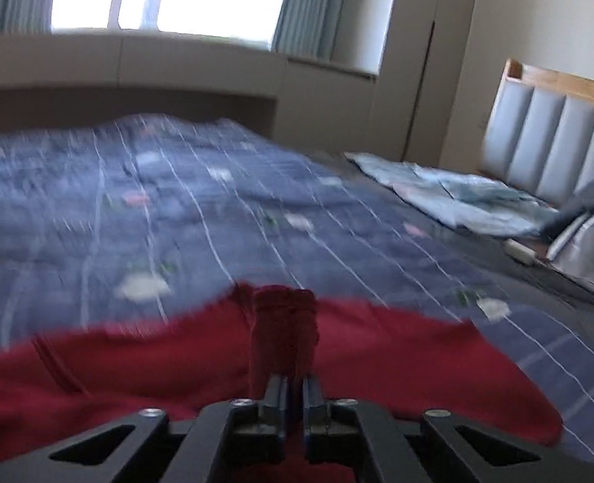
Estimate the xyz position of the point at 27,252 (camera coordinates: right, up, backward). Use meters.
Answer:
(-0.277, -0.005, -0.367)

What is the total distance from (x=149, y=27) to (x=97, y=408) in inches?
80.31

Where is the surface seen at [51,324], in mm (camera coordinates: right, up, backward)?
(-189, -59, -277)

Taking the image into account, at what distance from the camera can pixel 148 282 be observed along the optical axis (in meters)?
0.36

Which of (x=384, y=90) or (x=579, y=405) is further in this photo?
(x=384, y=90)

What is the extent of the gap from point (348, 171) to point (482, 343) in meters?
0.90

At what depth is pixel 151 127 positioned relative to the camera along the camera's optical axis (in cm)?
97.9

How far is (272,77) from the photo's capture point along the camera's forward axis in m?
1.67

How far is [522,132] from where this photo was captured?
1487mm

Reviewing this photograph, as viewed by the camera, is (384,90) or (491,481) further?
(384,90)

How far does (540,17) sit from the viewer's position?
1551mm

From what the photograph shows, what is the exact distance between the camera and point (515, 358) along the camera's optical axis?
330 mm

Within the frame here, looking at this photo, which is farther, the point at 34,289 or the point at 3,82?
the point at 3,82

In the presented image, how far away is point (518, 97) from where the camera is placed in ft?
4.93

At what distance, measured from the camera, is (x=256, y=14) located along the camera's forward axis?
197.5 centimetres

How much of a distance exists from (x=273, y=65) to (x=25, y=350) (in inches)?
64.82

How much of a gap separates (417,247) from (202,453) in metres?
0.50

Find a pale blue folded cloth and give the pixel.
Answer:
(454, 197)
